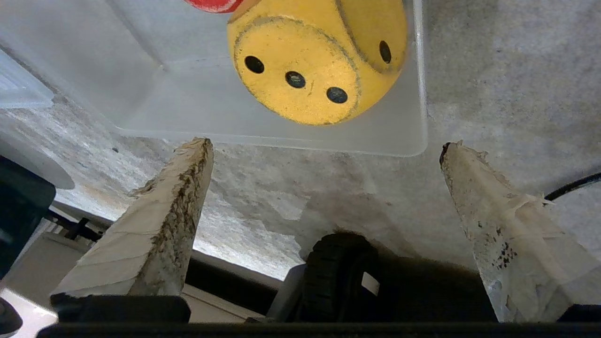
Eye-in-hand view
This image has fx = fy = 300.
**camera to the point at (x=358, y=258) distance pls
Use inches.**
17.6 inches

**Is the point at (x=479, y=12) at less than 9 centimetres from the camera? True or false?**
false

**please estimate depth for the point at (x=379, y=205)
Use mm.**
359 millimetres

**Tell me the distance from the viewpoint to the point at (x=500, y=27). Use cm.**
16.3 centimetres

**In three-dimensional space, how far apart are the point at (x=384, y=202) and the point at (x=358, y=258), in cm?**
13.5 centimetres

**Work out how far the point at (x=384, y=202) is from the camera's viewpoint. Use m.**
0.349 metres

